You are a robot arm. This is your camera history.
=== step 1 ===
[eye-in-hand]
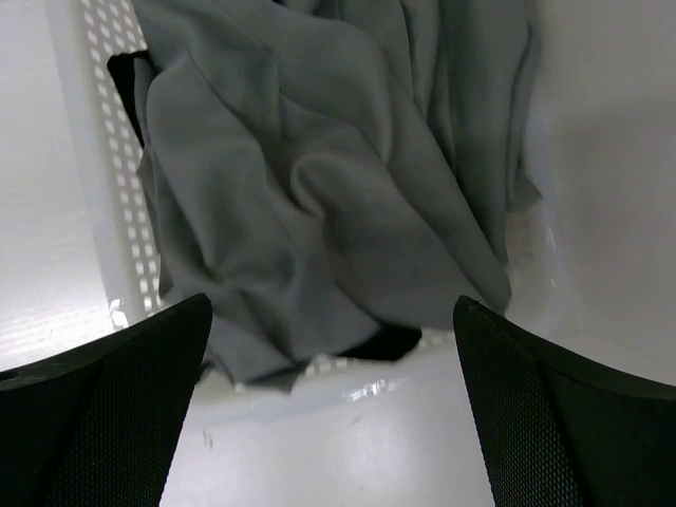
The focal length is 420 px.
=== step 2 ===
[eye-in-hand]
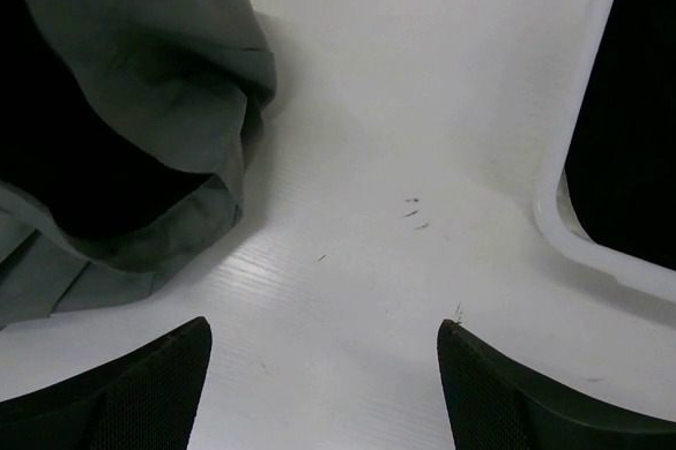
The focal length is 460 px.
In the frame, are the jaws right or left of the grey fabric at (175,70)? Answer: Right
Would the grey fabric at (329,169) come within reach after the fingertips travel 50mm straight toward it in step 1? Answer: Nope
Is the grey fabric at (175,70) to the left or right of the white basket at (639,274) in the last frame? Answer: Left
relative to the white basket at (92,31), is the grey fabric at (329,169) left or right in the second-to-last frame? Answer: Right
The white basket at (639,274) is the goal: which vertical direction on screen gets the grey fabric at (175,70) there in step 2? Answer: Down
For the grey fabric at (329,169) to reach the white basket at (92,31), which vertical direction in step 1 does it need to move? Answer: Up
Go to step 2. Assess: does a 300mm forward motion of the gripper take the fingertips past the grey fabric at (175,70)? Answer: Yep
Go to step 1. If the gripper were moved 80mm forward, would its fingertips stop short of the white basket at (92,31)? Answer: Yep
